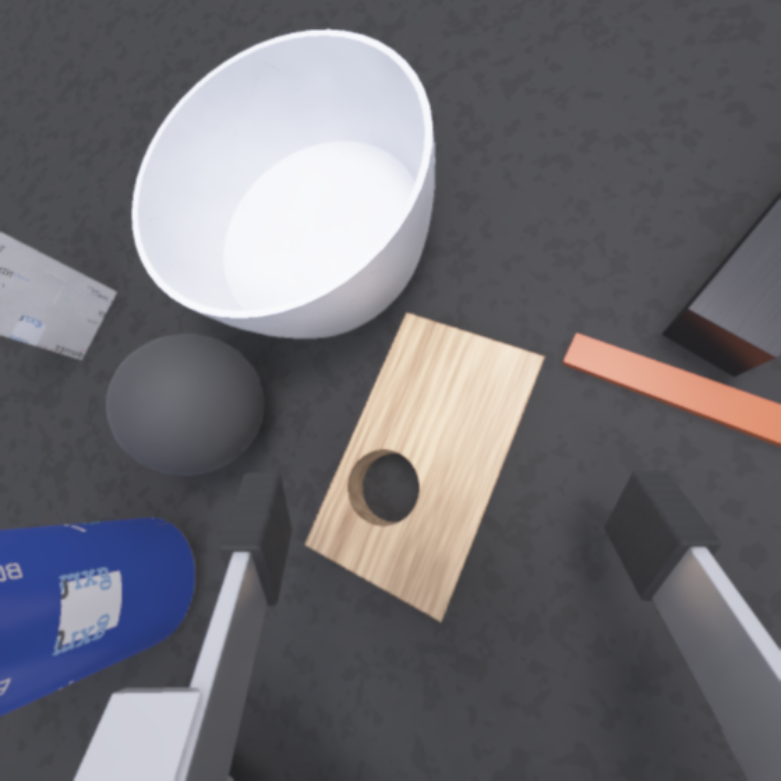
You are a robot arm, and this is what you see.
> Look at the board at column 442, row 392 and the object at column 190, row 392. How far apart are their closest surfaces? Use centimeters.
3.8
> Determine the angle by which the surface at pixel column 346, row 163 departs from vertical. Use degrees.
90
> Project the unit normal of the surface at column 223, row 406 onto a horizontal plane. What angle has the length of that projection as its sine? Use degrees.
63
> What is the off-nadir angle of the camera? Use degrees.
20
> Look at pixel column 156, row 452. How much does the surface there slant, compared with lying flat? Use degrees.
50
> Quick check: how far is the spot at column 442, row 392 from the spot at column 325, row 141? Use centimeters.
14.6
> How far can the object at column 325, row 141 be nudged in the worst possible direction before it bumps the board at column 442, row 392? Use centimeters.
1.1
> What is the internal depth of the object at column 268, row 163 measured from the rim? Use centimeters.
4.4
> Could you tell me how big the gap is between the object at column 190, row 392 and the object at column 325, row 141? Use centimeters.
0.7
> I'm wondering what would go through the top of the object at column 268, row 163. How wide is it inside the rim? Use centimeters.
11.9
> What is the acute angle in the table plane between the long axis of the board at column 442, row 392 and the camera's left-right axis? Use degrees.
66
